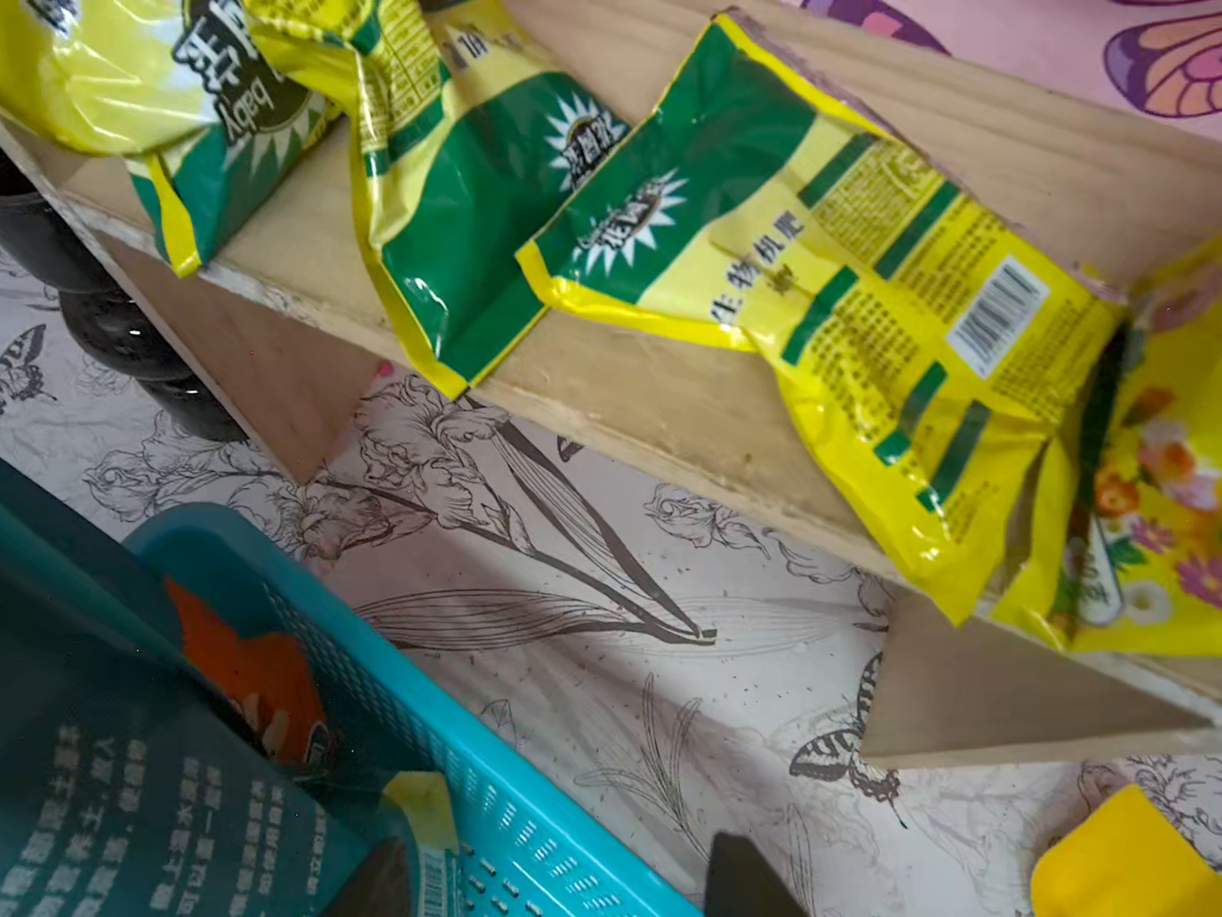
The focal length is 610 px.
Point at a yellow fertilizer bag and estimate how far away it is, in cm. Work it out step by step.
Location: (763, 227)
Opposite edges: (624, 141), (1034, 461)
Size in pixels = sqrt((1034 - 624)**2 + (461 - 141)**2) = 520 px
Actual size ~ 14.1 cm
Depth = focal length * actual size / size in pixels = 610 * 14.1 / 520 = 16.5 cm
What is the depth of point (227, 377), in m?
0.300
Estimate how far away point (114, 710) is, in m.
0.142
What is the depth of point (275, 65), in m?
0.165
